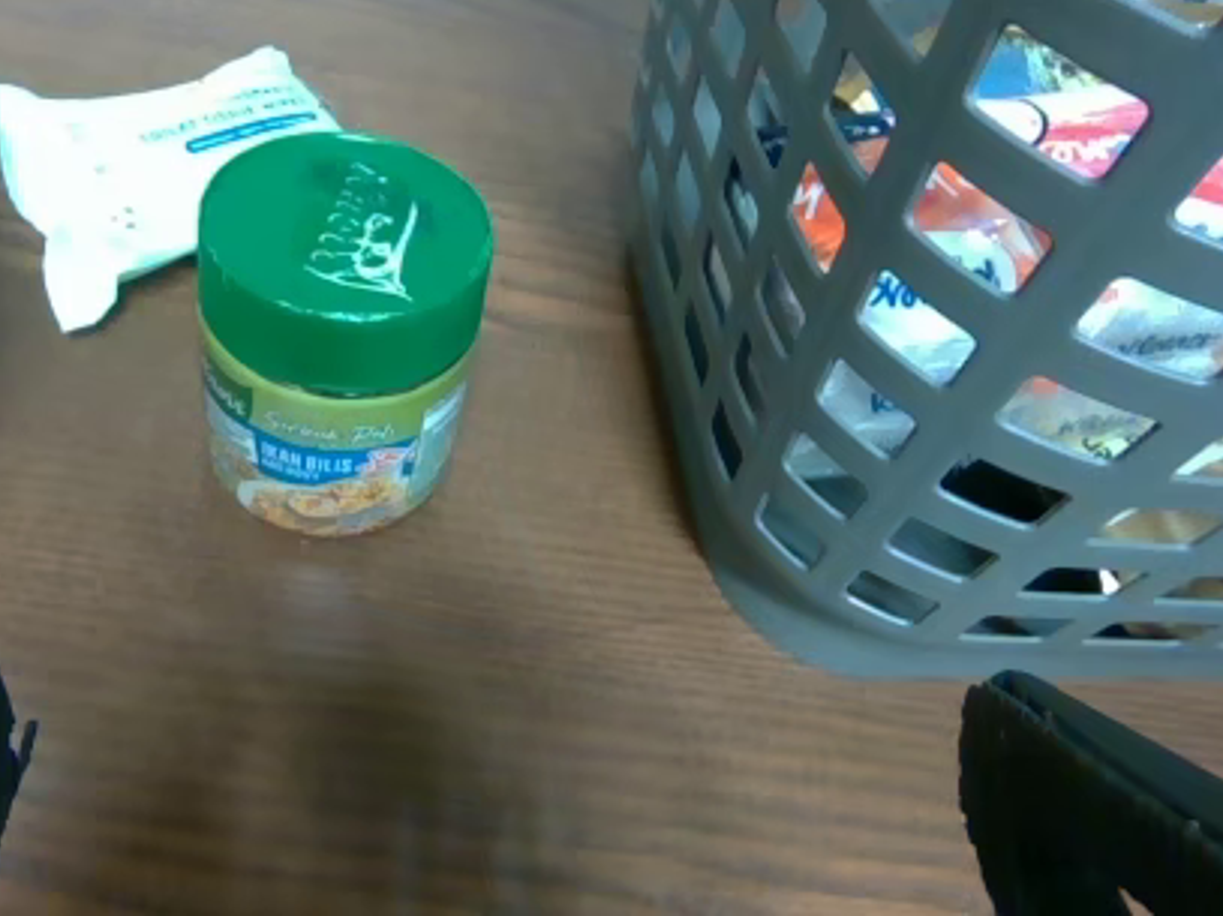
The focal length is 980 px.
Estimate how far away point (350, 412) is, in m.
0.217
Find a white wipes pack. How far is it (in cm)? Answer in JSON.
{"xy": [109, 160], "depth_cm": 28.9}
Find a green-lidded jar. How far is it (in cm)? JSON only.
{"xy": [344, 223], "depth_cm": 21.5}
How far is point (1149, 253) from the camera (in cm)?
13.8
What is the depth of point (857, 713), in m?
0.247
